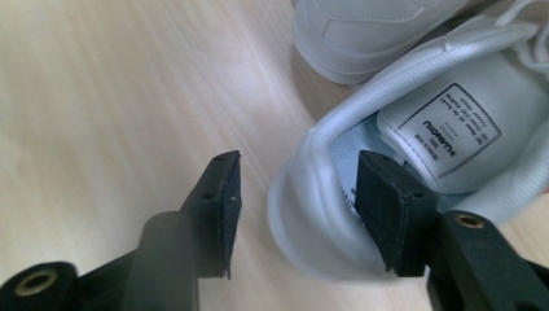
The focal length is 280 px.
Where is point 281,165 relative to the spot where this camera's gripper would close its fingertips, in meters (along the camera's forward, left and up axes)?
(0.103, 0.003, -0.001)

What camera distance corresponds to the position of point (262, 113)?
22.5 cm

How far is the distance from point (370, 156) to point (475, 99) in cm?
8.7

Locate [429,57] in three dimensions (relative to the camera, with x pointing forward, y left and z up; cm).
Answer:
(12.9, -7.2, 4.5)

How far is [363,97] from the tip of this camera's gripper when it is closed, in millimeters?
46

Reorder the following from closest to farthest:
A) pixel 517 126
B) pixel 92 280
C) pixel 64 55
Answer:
1. pixel 92 280
2. pixel 517 126
3. pixel 64 55

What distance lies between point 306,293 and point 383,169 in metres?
0.140

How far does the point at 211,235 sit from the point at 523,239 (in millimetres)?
246

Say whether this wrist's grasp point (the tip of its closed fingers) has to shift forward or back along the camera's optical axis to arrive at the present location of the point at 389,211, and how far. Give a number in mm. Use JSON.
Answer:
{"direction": "back", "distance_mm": 33}

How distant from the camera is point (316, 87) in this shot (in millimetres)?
232

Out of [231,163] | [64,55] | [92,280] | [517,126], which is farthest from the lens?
[64,55]

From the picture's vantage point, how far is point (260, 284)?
194 mm

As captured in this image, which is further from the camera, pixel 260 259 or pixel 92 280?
pixel 260 259

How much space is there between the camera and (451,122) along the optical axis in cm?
14.8

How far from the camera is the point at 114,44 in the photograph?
235 mm

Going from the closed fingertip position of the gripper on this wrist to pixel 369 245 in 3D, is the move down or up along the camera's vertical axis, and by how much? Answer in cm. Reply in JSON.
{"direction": "down", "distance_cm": 2.6}

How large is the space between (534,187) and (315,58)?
14.1 centimetres

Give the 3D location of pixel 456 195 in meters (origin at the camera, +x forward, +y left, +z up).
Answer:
(0.149, -0.097, -0.021)

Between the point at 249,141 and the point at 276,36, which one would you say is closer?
the point at 249,141

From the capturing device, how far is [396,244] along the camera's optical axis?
76 millimetres

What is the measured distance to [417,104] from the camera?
15.6 centimetres

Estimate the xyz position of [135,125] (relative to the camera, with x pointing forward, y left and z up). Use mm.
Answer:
(219, 108, 23)

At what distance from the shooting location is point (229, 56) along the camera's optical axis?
236 millimetres

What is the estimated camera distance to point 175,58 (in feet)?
0.767

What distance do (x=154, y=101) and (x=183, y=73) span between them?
3.3 cm

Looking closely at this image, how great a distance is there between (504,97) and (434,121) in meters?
0.032

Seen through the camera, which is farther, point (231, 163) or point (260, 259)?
point (260, 259)
